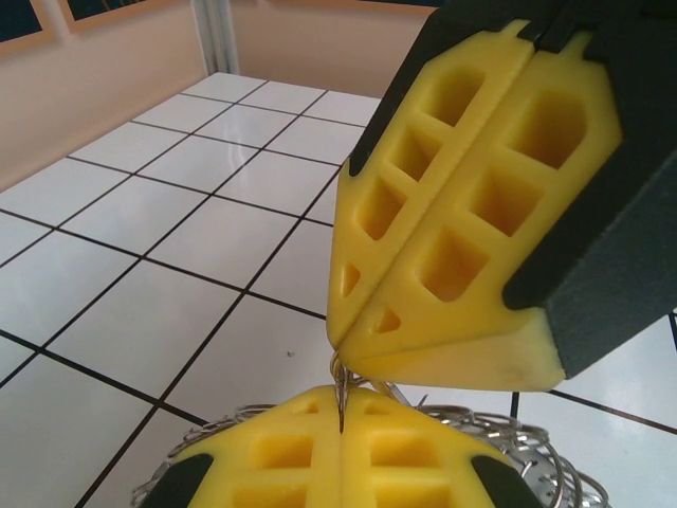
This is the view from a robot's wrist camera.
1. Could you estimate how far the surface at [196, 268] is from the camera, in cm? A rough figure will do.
~34 cm
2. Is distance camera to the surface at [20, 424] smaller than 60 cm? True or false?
true
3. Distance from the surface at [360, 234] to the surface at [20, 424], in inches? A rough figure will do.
~11 in
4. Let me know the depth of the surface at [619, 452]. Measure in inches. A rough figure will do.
~9 in
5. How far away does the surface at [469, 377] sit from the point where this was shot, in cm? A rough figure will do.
~7 cm
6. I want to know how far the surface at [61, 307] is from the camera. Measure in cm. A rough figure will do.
~31 cm
